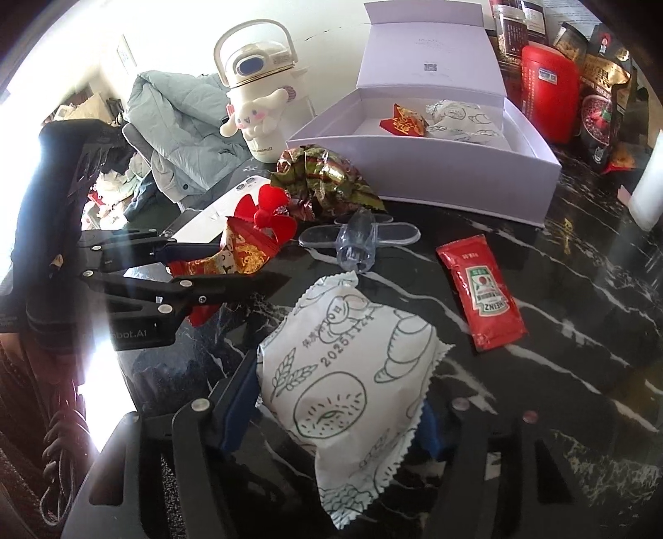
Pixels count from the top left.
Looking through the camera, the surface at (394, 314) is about 0.090 metres away.
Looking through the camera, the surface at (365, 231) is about 0.158 metres away.
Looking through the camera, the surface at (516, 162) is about 0.124 metres away.
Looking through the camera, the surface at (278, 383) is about 0.091 metres away.
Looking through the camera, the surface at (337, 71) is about 0.550 metres away.
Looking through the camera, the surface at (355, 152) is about 0.177 metres away.
